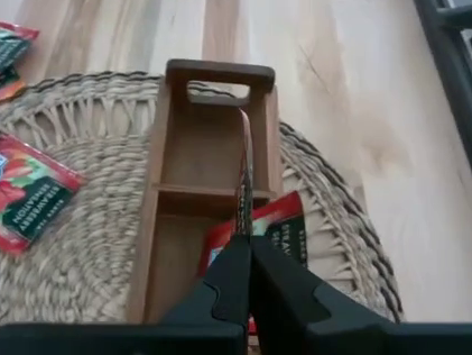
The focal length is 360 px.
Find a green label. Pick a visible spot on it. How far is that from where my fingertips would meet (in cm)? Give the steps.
Where the fingertips would meet: pixel (248, 245), depth ≈ 10.9 cm
Green label: pixel (30, 211), depth ≈ 23.9 cm
Forward = object depth - fingertip depth = 23.9 - 10.9 = 13.0 cm
Right of the fingertips ≈ -13.1 cm
Down from the fingertips ≈ 0.0 cm
Straight-line distance = √(forward² + right² + down²) = √(13.0² + (-13.1)² + 0.0²) = 18.5 cm
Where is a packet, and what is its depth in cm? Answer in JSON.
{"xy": [14, 189], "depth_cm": 24.6}
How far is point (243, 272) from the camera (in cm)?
7.9
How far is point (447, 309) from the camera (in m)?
0.24
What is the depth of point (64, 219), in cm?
24.3
